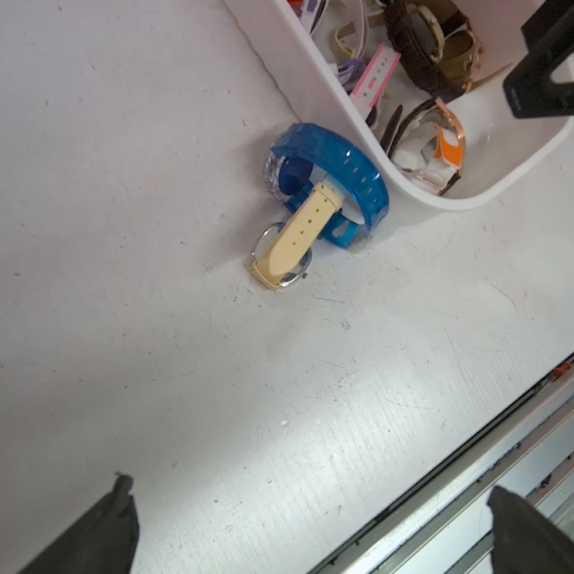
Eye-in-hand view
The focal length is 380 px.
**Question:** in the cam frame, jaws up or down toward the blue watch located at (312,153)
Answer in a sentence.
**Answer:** To aim directly at the blue watch located at (312,153), the end effector must shift, in its own camera frame, up.

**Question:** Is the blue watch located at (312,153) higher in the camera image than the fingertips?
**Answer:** Yes.

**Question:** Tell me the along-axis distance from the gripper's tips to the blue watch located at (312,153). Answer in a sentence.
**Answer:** The axial distance from the jaws to the blue watch located at (312,153) is 0.146 metres.

